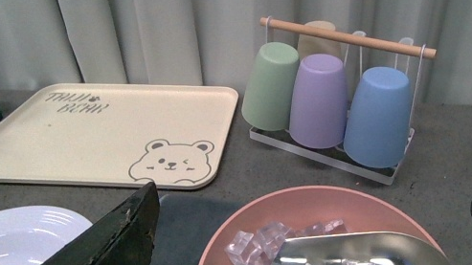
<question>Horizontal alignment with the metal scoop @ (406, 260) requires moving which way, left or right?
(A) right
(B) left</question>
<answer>A</answer>
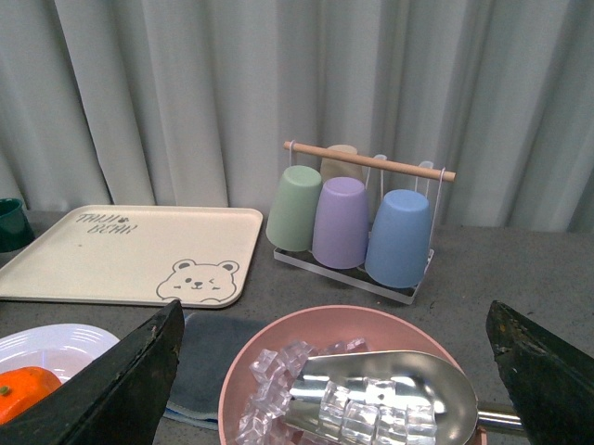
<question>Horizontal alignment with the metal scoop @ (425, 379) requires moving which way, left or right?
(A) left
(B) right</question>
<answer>B</answer>
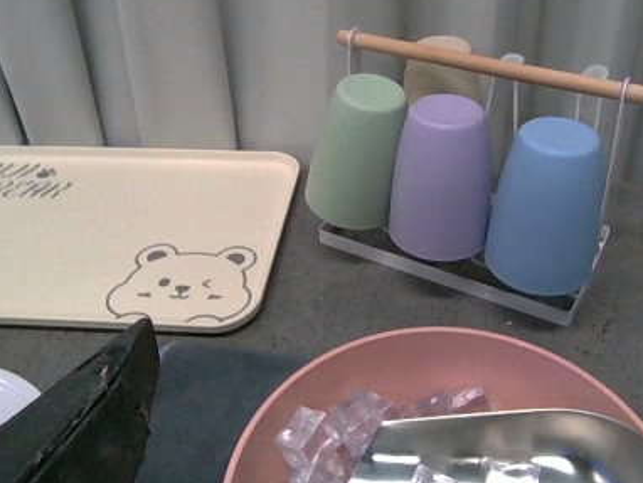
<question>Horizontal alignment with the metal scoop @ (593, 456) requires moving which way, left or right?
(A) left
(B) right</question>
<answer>B</answer>
